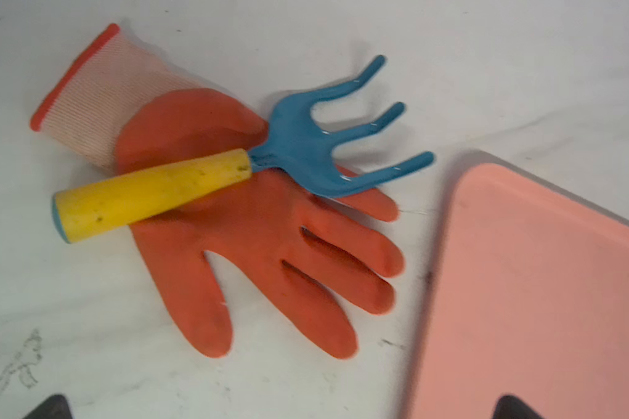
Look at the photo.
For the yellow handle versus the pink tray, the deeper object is the pink tray.
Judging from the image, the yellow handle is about 9.9 centimetres long.
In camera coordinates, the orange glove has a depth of 23.6 centimetres.
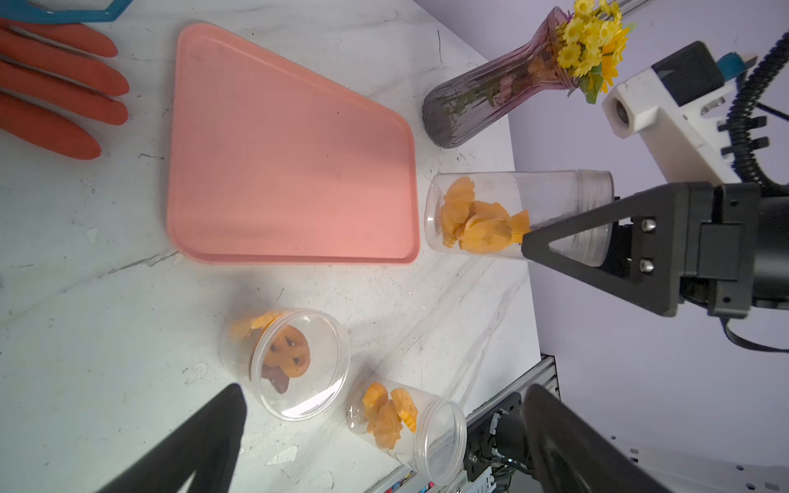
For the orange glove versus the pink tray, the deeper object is the pink tray.
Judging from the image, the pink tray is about 31.7 centimetres long.
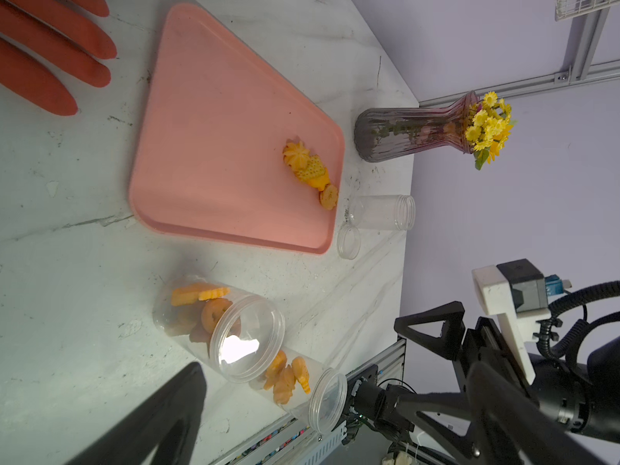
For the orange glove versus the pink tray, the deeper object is the pink tray.
